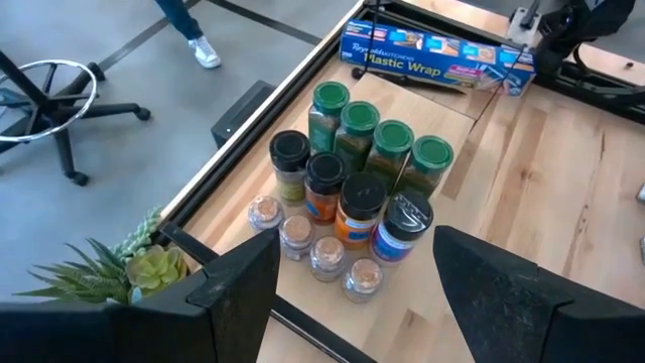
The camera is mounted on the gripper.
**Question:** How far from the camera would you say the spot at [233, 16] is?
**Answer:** approx. 199.1 cm

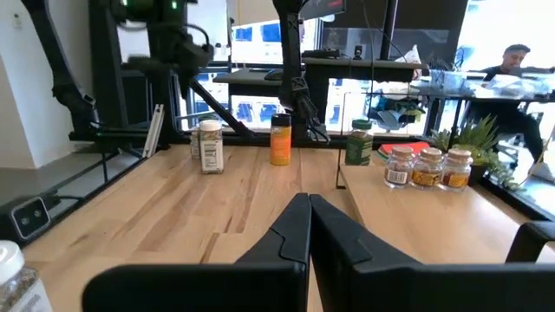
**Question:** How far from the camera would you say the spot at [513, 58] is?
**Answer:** approx. 226.6 cm

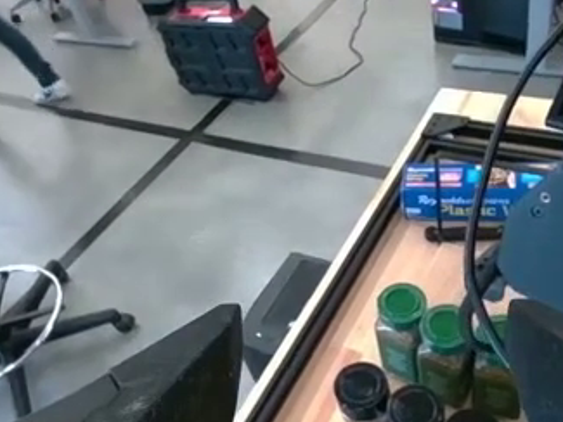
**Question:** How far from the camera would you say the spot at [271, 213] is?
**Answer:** approx. 208.0 cm

